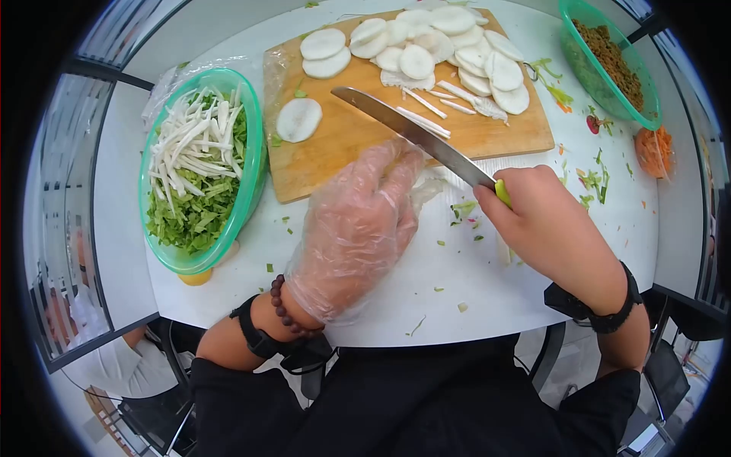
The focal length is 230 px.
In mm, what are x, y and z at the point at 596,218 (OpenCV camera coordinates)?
(291, -32, 209)

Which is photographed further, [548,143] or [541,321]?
[541,321]

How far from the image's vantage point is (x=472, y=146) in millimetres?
202

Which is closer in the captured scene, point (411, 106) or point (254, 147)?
point (254, 147)

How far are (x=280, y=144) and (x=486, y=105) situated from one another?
0.221m

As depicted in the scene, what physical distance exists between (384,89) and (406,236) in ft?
0.495

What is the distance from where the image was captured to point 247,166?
167mm

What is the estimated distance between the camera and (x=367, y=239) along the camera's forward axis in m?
0.163

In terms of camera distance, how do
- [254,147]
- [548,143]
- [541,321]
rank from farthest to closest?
[541,321] > [548,143] > [254,147]

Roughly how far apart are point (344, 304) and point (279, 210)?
0.138m

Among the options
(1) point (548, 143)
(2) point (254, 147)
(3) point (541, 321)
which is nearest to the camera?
(2) point (254, 147)

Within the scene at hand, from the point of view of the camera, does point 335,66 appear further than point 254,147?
Yes

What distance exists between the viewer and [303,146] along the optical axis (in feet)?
0.722

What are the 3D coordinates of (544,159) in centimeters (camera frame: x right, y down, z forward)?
(19.4, -9.7, 21.1)

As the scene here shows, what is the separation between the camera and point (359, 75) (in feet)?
0.662

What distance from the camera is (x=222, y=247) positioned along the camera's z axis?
0.179 meters

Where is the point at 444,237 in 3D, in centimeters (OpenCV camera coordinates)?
(6.8, -0.5, 23.4)

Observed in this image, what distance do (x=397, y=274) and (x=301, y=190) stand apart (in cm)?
13.2

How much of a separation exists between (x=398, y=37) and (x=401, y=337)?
1.092 feet

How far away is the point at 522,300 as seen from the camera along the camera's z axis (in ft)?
0.764

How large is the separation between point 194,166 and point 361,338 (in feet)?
0.844

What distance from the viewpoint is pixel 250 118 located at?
16.1 centimetres

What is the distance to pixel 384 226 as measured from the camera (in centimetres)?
16.4
